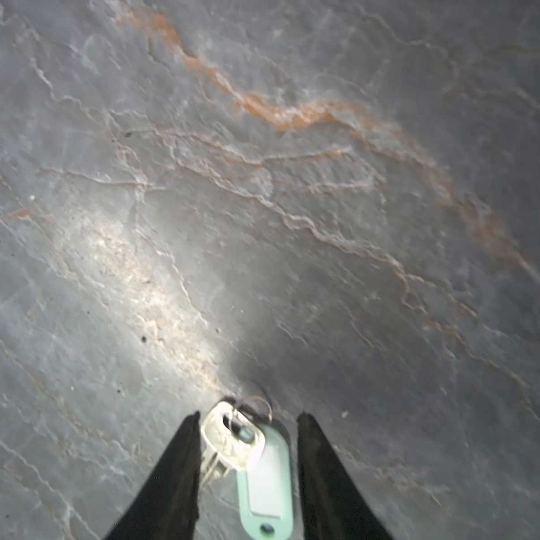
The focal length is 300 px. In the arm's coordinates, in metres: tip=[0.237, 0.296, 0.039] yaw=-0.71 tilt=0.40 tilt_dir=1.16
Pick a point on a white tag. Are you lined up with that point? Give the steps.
White tag: at (267, 482)
Spot straight below the gripper: (252, 387)
Gap right in the image: about 0.006 m
Gap up in the image: about -0.037 m
Image right, in the arm's axes = (cos(yaw), sin(yaw)) = (cos(-0.71), sin(-0.71)) = (0.758, -0.652)
Image up, in the arm's axes = (-sin(yaw), cos(yaw)) = (0.652, 0.758)
Move = gap right * image right + gap up * image up = 0.006 * (0.758, -0.652) + (-0.037) * (0.652, 0.758) = (-0.020, -0.032) m
Target = tip + move = (0.237, 0.296) + (-0.020, -0.032) = (0.217, 0.264) m
Length of the move = sqrt((-0.020)^2 + (-0.032)^2) = 0.038 m
Lined up (within 0.02 m)? 0.038 >= 0.02, so no
